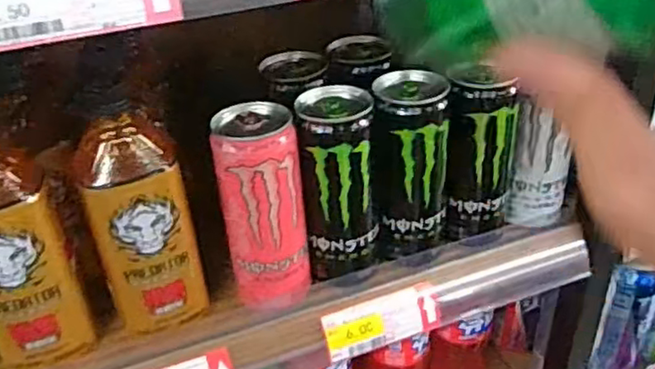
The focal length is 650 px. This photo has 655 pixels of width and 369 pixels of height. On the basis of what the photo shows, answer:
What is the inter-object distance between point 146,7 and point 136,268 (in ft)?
0.603

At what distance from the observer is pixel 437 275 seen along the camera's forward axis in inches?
20.12

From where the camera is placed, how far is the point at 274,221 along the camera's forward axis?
438 mm

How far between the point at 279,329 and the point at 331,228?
0.083m

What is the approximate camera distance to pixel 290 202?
440mm

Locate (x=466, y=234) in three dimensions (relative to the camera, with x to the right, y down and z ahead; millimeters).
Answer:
(111, 40, 524)

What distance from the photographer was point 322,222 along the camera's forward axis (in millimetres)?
465

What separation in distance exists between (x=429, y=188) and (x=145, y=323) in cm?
22.3

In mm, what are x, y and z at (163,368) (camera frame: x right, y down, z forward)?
(-114, 128, 454)

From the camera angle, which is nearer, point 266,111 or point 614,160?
point 614,160

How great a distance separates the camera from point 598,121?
0.202 meters

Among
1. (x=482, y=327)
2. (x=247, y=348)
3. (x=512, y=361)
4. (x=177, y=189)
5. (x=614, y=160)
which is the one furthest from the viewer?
(x=512, y=361)

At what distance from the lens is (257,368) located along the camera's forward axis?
18.54 inches

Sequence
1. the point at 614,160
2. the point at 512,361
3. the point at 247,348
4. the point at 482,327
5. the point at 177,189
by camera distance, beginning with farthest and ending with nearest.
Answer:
1. the point at 512,361
2. the point at 482,327
3. the point at 247,348
4. the point at 177,189
5. the point at 614,160

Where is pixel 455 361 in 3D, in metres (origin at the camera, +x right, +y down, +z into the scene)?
(0.135, 0.188, 0.690)

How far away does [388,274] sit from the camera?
0.503 m

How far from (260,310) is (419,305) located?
12.4cm

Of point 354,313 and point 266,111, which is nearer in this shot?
point 266,111

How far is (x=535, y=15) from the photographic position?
19.7 centimetres

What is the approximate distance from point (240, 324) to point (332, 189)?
122 millimetres

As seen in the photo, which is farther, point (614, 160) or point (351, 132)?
point (351, 132)

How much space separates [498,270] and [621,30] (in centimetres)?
34.7

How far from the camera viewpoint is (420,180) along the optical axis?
1.548 ft
